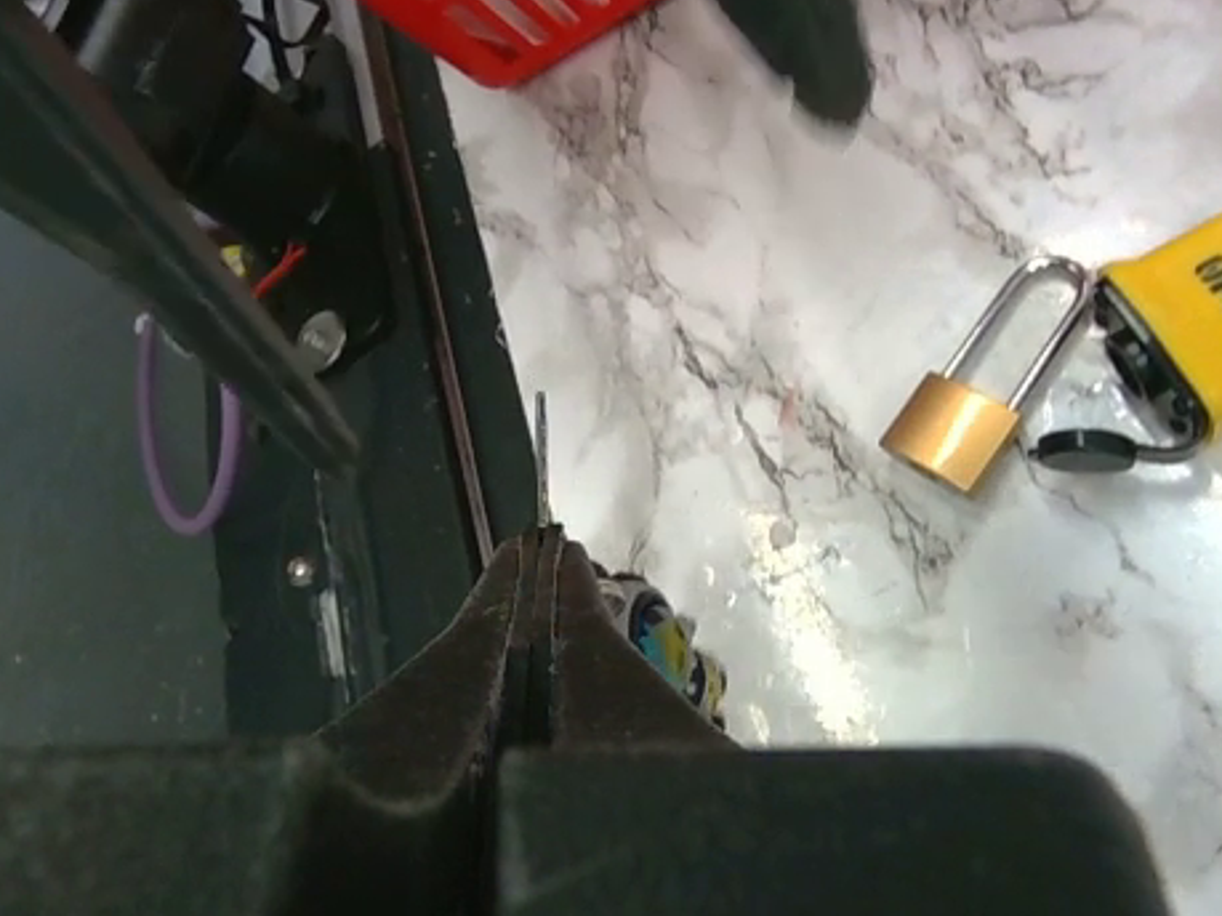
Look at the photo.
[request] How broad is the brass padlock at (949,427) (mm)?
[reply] 25 mm.
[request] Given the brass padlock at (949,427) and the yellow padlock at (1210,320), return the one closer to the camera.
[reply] The yellow padlock.
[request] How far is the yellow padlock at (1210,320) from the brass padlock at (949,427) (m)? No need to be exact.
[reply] 0.07 m.
